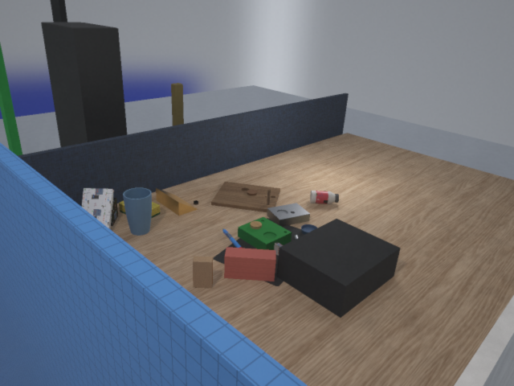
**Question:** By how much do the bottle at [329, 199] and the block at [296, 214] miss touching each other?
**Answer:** 69 mm

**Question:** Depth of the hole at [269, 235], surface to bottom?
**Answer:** 4 mm

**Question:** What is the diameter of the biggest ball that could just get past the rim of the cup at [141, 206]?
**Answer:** 71 mm

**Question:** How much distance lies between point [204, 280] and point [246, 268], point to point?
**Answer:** 107 mm

